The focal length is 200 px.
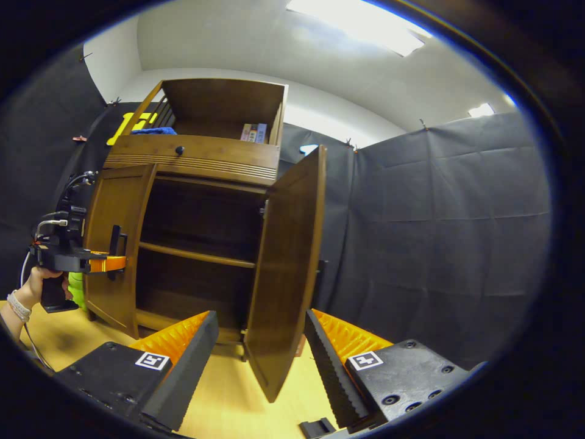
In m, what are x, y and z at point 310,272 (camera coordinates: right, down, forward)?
(0.022, 0.070, 0.218)

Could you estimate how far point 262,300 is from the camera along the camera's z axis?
380 mm

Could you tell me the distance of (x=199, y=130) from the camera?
2.788 ft

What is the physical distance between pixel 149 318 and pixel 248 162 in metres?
0.638

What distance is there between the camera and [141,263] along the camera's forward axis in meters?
0.645

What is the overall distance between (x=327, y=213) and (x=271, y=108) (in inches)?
29.25

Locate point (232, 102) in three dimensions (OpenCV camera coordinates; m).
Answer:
(-0.262, -0.651, 0.751)

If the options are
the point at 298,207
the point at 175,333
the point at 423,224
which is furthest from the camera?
the point at 423,224

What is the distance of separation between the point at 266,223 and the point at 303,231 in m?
0.237

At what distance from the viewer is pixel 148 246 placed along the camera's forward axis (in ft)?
1.314

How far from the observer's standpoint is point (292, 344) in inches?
8.11

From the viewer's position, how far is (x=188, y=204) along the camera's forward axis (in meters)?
0.716

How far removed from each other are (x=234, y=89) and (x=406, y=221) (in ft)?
3.615

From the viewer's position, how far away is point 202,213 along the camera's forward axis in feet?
2.391

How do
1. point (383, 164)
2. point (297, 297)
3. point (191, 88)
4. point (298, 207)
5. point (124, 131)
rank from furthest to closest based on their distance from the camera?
point (383, 164)
point (191, 88)
point (124, 131)
point (298, 207)
point (297, 297)

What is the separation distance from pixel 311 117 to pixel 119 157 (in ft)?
5.365

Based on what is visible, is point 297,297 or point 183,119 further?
point 183,119

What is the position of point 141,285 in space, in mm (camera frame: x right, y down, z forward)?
(-656, 336, 620)

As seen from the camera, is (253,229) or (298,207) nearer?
(298,207)

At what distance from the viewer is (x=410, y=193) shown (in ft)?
3.017

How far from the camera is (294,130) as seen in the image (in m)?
1.212

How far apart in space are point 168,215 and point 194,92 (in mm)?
683

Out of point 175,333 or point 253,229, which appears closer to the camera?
point 175,333
